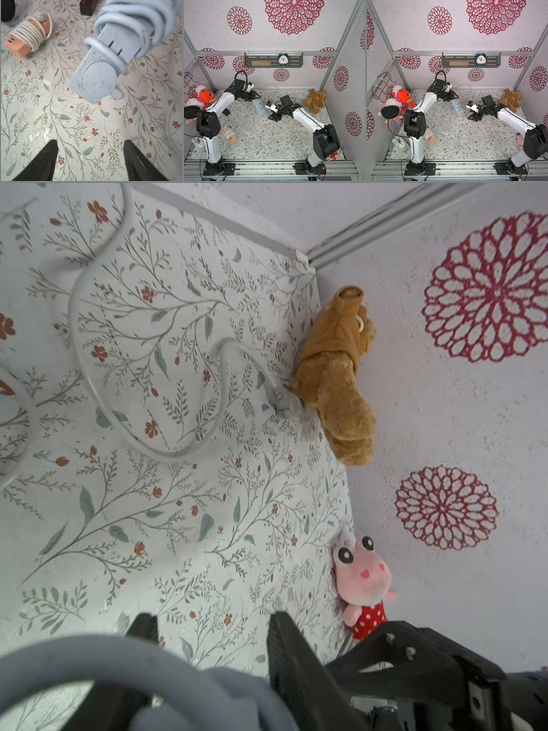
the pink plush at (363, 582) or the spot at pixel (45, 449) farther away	The pink plush at (363, 582).
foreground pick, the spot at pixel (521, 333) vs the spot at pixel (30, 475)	The spot at pixel (30, 475).
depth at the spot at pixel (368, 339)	59.2 centimeters.
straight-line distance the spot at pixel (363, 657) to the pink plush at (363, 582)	40.8 centimeters.
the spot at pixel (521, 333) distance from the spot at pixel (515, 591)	44.7 centimeters.
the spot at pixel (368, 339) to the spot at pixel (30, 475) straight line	56.4 centimeters.
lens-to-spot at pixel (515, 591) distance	68.2 centimeters.
